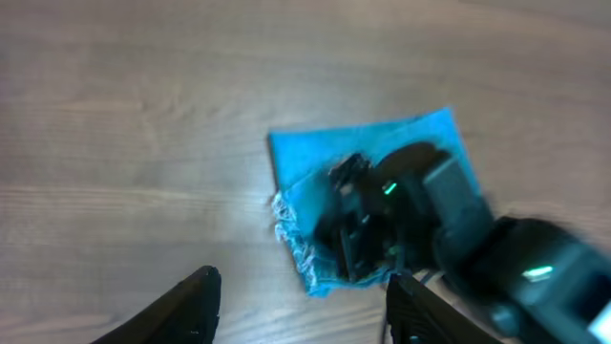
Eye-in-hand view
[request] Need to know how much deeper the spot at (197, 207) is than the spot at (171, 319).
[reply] roughly 36.9cm
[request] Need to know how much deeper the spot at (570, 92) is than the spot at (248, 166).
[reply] roughly 15.5cm
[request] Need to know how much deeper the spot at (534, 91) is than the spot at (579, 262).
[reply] roughly 39.0cm
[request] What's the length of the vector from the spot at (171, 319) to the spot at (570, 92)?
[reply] roughly 79.9cm
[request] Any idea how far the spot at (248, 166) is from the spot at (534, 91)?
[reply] roughly 55.9cm
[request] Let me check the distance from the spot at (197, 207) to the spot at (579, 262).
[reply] roughly 40.4cm
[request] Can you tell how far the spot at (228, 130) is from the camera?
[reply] roughly 45.5cm
